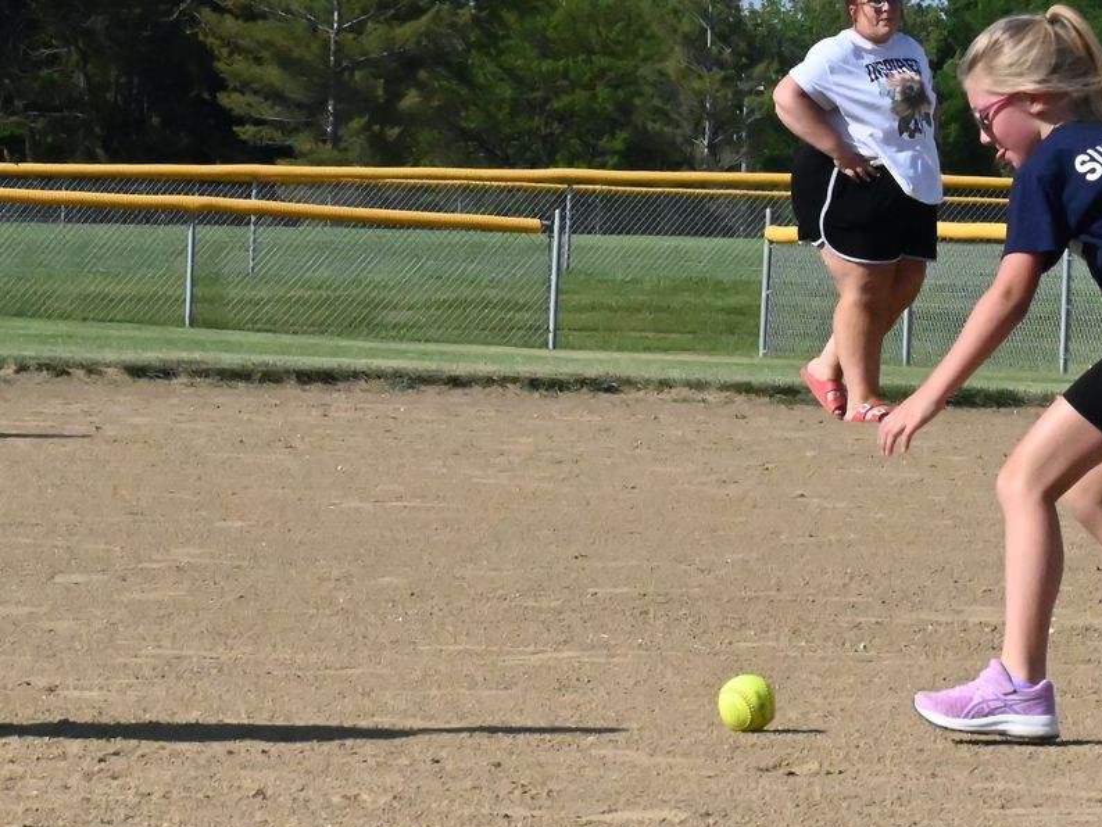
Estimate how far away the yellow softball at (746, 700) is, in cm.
1128.1
